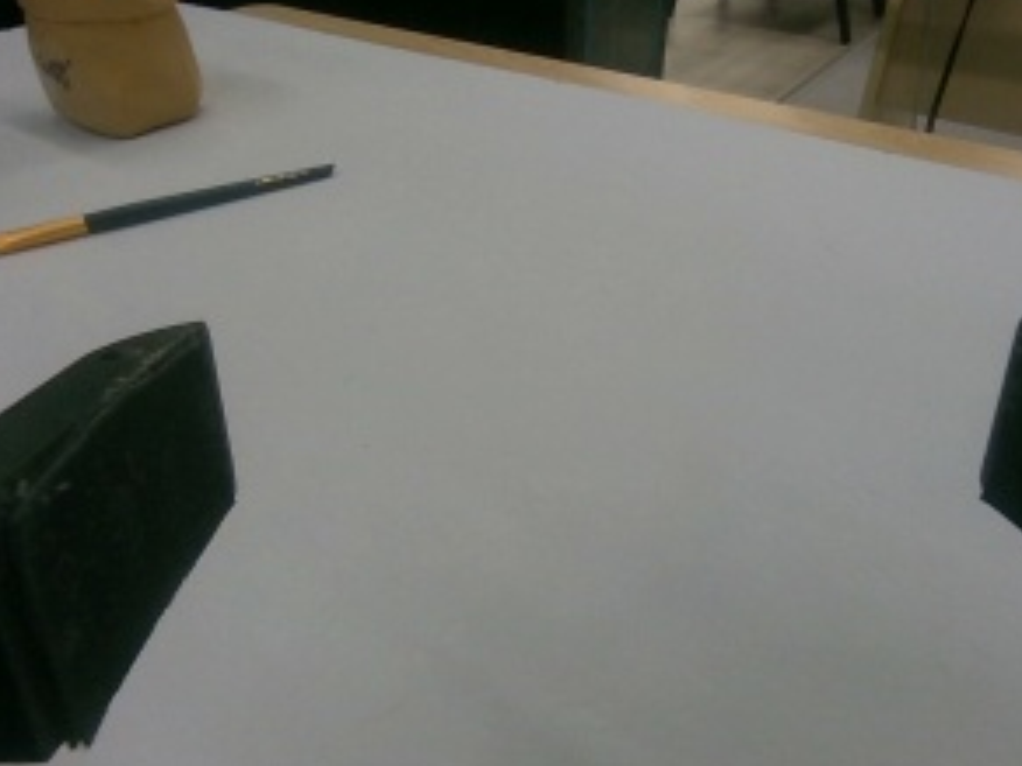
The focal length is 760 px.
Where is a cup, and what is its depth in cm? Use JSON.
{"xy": [106, 33], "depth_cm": 36.7}
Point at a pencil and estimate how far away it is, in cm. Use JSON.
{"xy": [124, 218], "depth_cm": 32.0}
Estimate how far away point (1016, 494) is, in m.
0.084
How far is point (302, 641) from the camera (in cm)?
17.0
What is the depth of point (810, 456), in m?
0.216
